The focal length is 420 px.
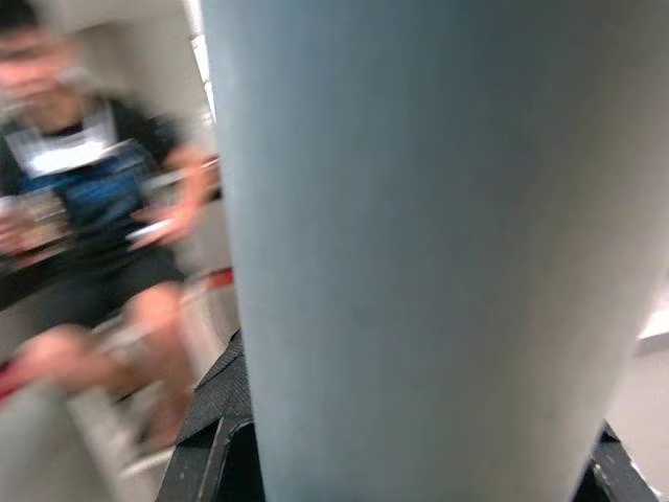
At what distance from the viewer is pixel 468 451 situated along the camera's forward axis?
0.05m

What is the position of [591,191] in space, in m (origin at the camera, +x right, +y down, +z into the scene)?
(0.024, -0.005, 0.039)

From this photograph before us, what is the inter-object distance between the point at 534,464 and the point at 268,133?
0.05 metres

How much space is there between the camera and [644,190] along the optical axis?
0.04 metres

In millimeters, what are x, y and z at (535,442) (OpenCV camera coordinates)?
(24, 23, 50)

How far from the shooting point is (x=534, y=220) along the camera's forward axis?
1.55 inches

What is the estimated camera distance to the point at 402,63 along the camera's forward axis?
1.44 inches

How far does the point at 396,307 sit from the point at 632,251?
0.02 m

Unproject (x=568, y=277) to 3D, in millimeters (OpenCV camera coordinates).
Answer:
(23, 3, 41)

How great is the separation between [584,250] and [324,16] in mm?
32

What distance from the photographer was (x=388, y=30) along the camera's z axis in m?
0.04

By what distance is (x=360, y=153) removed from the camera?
3.9 centimetres

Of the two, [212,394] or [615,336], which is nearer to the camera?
[615,336]

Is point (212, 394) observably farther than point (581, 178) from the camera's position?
Yes

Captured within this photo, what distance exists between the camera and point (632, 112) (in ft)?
0.12

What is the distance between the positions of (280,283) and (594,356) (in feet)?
0.12

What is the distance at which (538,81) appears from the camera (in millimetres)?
36

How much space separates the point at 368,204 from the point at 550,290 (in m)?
0.02

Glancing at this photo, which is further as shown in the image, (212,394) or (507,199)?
(212,394)

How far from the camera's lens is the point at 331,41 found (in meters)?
0.04
